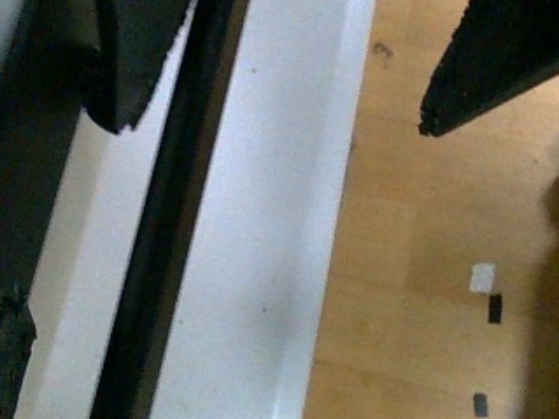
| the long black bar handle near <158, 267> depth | 11.2 cm |
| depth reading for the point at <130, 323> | 11.1 cm |
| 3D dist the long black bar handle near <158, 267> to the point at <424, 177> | 94.0 cm |
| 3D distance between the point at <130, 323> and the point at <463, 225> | 93.7 cm |
